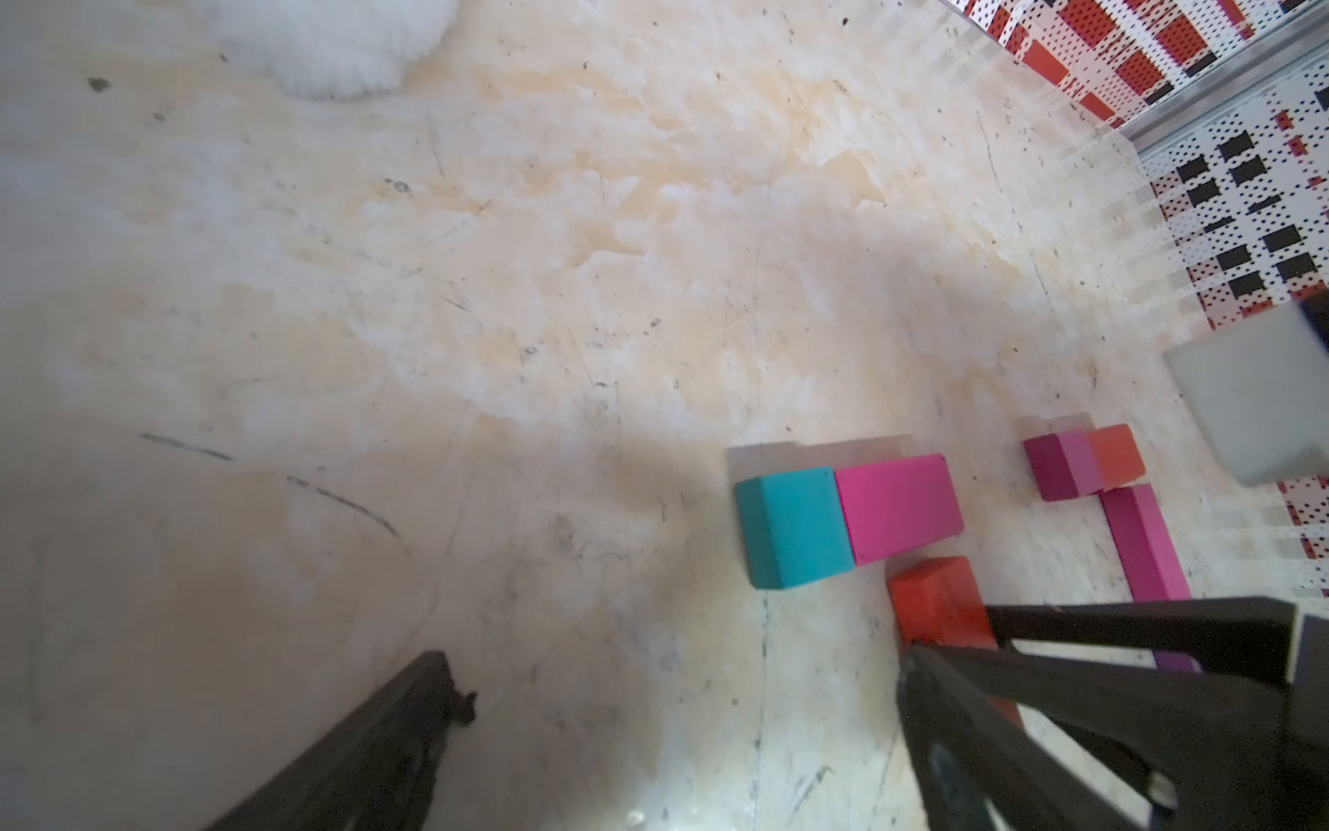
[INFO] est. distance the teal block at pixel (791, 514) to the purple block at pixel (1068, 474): 177 mm
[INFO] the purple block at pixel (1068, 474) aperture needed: 33 mm
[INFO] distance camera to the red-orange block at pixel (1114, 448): 250 mm
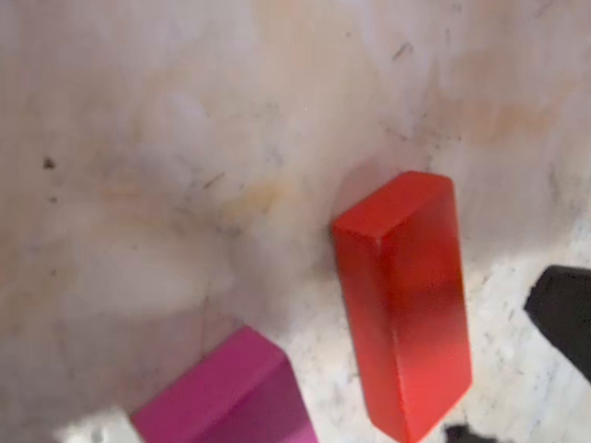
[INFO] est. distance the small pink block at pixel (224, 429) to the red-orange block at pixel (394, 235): 52 mm
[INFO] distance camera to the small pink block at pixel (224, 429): 97 mm
